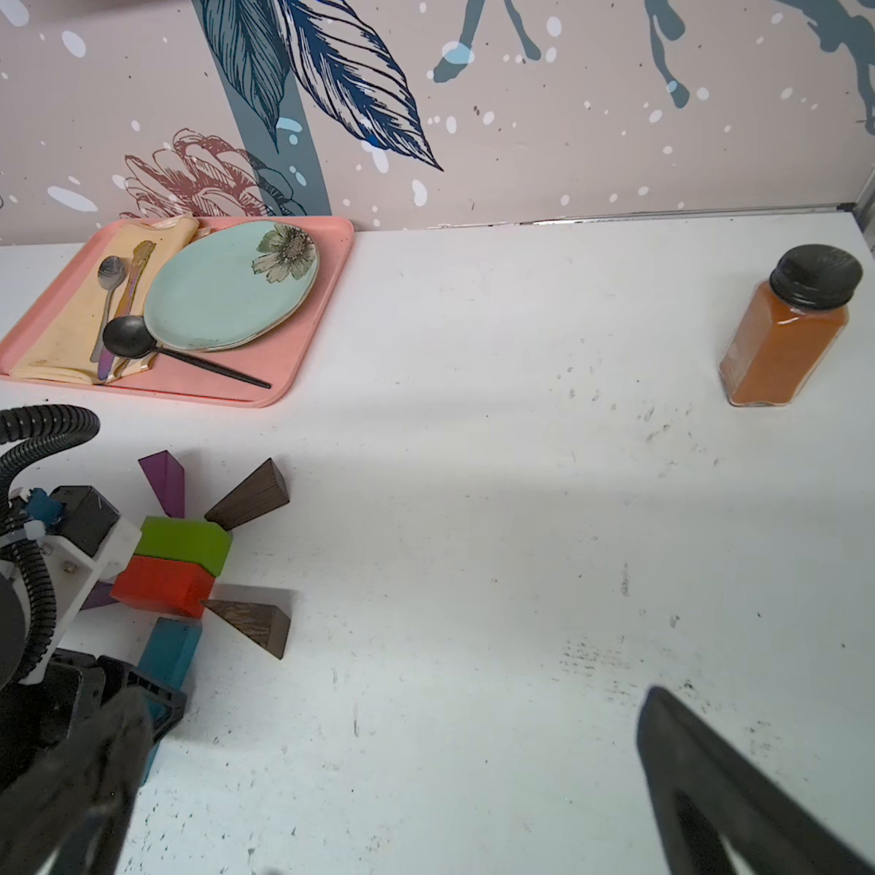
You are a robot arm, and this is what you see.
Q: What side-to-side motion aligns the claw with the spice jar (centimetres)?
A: 25 centimetres right
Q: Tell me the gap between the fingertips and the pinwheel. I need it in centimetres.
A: 31 centimetres
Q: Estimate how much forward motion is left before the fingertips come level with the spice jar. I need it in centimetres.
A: 25 centimetres
